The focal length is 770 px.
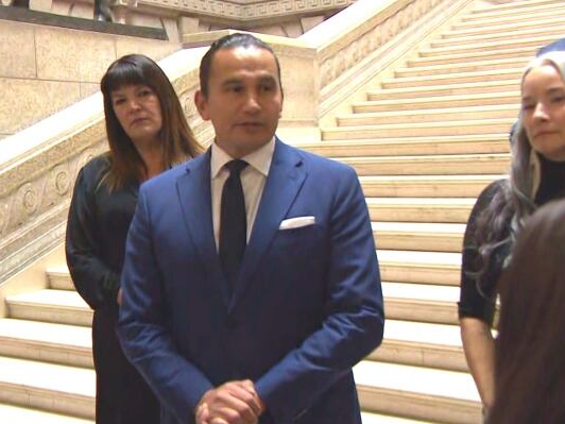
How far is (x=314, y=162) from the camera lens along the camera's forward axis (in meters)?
2.20

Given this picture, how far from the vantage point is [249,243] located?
6.70 feet

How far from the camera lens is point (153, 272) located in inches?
84.7

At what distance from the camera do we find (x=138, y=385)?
2.80 metres

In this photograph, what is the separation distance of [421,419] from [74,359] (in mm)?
2253

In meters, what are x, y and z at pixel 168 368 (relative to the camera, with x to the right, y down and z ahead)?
(-0.30, 0.41, 2.02)

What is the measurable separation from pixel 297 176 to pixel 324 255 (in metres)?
0.23

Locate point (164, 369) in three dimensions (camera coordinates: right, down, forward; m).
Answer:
(-0.31, 0.41, 2.02)

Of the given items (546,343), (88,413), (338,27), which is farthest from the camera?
(338,27)

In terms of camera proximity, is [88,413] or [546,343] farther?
[88,413]

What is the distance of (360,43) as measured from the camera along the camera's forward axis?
31.1ft

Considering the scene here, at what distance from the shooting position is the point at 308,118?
8.38 m

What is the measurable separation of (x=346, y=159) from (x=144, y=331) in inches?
200

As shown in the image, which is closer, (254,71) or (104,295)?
(254,71)

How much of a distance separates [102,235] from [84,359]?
2188mm

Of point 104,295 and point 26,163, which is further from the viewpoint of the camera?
point 26,163

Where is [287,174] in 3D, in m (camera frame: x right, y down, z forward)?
(0.01, -0.10, 2.15)

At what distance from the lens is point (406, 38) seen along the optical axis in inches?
405

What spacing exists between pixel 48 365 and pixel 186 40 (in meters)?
4.40

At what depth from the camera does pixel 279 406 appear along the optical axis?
1.92m

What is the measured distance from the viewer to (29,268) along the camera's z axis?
5858mm

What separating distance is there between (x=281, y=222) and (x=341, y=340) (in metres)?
0.34

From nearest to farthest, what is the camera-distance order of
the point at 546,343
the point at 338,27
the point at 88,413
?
the point at 546,343
the point at 88,413
the point at 338,27
